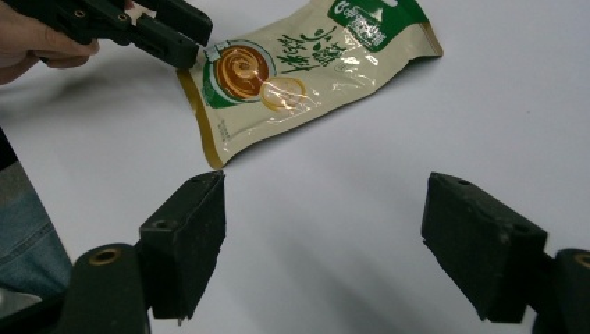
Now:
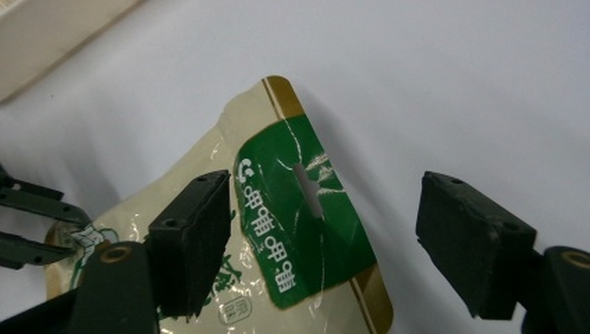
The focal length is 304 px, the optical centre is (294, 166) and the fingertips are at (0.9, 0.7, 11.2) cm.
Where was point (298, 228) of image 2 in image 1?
[383, 17]
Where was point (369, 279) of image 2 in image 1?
[427, 27]
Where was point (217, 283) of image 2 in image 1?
[329, 57]
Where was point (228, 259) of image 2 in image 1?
[336, 44]
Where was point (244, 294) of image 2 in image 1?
[350, 61]
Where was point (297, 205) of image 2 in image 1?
[379, 4]
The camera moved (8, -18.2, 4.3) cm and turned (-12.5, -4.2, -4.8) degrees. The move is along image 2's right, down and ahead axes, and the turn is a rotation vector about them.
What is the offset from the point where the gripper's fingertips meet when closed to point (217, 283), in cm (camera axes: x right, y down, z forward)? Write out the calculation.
Same point in image 1: (329, 57)
Lens distortion: small
With the camera's turn undone = (329, 57) rotated by (12.5, 4.2, 4.8) degrees = (370, -23)
Shift in y = -23 − 283 = -306 px
Pixels from centre = -23 − 166 = -189 px
Depth = (focal length × move down − pixels from centre × move ahead) / shift = (304 × (-18.2) − (-189) × 4.3) / (-306) = (-5532.8 − (-812.7)) / (-306) = -4720.1 / (-306) = 15.4 cm
Right of the camera = (x − centre x) × depth / focal length = (217 − 294) × 15.4 / 304 = -3.9 cm
Down from the camera = (y − centre y) × depth / focal length = (283 − 166) × 15.4 / 304 = 5.9 cm
From the fingertips = (right, down, depth) − fingertips = (-3.9, 5.9, 15.4) − (0.9, 0.7, 11.2) = (-4.8, 5.2, 4.2) cm
Would the fingertips close on that exact spot? no
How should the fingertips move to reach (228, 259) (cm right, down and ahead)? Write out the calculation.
Same point in image 1: (336, 44)
Lens distortion: small
With the camera's turn undone = (336, 44) rotated by (12.5, 4.2, 4.8) degrees = (380, -39)
Shift in y = -39 − 259 = -298 px
Pixels from centre = -39 − 166 = -205 px
Depth = (focal length × move down − pixels from centre × move ahead) / shift = (304 × (-18.2) − (-205) × 4.3) / (-298) = (-5532.8 − (-881.5)) / (-298) = -4651.3 / (-298) = 15.6 cm
Right of the camera = (x − centre x) × depth / focal length = (228 − 294) × 15.6 / 304 = -3.4 cm
Down from the camera = (y − centre y) × depth / focal length = (259 − 166) × 15.6 / 304 = 4.8 cm
From the fingertips = (right, down, depth) − fingertips = (-3.4, 4.8, 15.6) − (0.9, 0.7, 11.2) = (-4.3, 4.1, 4.4) cm
Would the fingertips close on that exact spot? no
